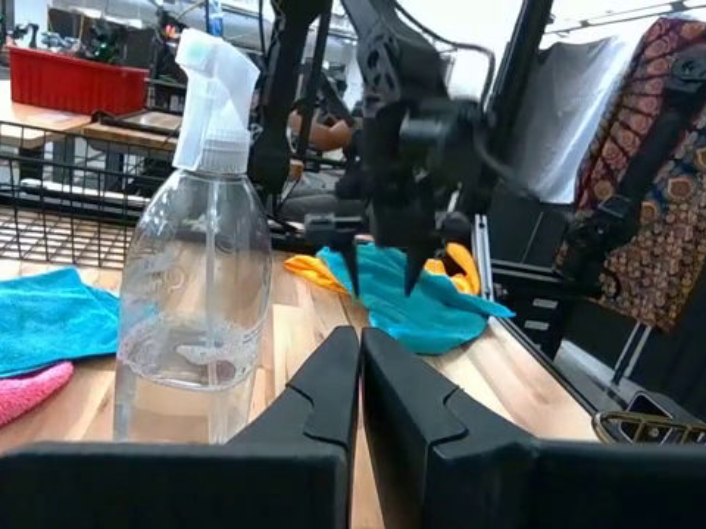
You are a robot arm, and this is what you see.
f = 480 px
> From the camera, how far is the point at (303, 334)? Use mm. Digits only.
521
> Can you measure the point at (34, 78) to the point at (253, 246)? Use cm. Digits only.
212.0
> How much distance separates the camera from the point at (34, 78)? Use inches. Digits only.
71.6
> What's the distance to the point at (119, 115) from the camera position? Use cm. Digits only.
199.0
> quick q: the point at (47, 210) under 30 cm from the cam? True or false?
false
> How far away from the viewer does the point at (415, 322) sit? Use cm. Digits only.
59.0
